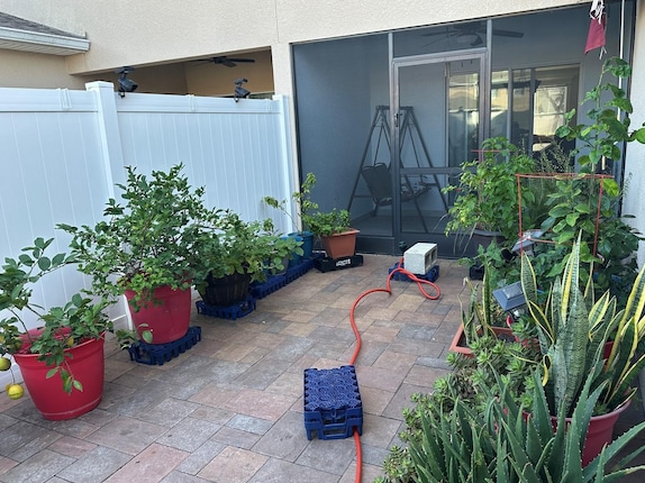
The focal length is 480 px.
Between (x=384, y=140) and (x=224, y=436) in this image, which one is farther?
(x=384, y=140)

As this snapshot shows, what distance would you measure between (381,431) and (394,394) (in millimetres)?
361

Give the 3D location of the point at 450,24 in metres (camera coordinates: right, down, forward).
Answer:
(1.30, -2.21, 4.81)

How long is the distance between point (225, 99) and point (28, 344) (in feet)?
10.1

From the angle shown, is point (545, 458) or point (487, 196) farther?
point (487, 196)

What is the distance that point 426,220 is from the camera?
216 inches

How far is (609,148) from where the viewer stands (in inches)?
88.3

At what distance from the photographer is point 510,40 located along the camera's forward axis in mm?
4749

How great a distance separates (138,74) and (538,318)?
7458 mm

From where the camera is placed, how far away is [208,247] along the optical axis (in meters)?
3.51

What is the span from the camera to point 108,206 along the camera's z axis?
3721mm

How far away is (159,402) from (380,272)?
9.36 ft

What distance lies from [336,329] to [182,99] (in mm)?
2484

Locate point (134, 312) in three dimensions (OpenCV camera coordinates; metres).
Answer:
(-1.32, 0.50, 3.36)

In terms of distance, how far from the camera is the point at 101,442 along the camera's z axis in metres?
2.54

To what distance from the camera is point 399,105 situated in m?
5.28

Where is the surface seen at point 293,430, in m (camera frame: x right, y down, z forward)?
(-0.15, 1.00, 2.52)

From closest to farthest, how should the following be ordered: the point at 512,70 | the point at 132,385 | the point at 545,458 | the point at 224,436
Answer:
the point at 545,458
the point at 224,436
the point at 132,385
the point at 512,70

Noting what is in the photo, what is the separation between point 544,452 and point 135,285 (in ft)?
8.06

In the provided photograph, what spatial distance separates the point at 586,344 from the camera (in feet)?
5.77

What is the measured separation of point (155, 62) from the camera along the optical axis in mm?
6549

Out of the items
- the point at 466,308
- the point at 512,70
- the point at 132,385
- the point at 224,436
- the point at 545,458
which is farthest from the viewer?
the point at 512,70

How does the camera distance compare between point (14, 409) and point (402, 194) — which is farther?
point (402, 194)
